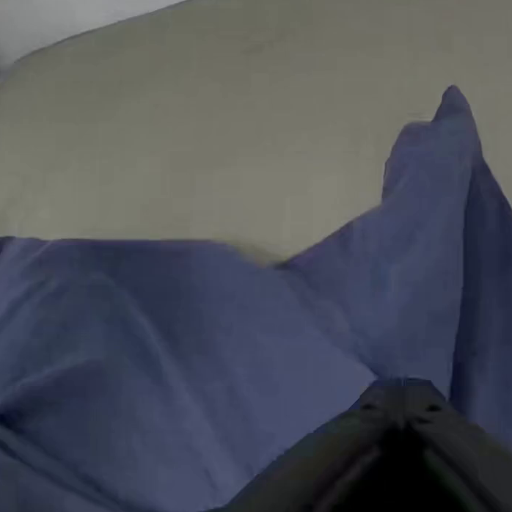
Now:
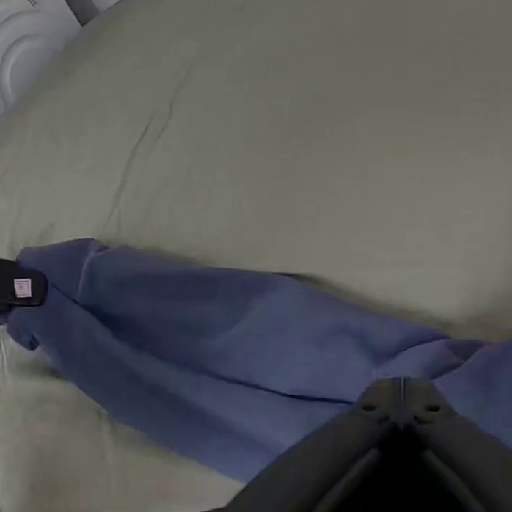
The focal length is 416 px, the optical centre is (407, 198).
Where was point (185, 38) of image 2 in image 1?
[54, 123]
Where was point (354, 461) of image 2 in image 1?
on the gripper
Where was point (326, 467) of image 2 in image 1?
on the gripper
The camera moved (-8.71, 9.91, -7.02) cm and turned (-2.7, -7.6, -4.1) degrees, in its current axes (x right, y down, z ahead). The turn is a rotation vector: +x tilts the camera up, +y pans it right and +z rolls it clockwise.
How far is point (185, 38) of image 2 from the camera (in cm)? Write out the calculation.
Same point in image 1: (54, 123)
Lens distortion: too large to triangulate
Depth by eye ≈ 62.9 cm
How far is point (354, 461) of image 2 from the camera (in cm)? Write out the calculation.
Same point in image 1: it moves with the camera, so can't triangulate
Depth by eye ≈ 6.8 cm
